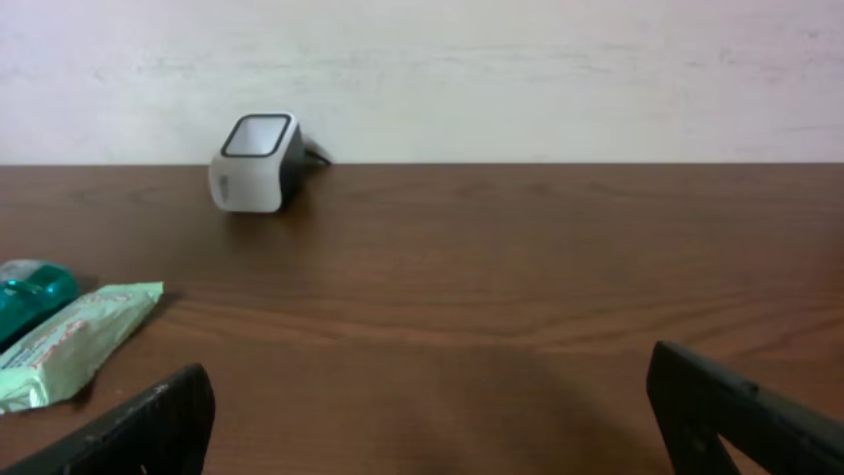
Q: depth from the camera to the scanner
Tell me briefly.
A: About 47.1 cm.
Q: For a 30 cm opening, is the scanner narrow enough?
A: Yes.
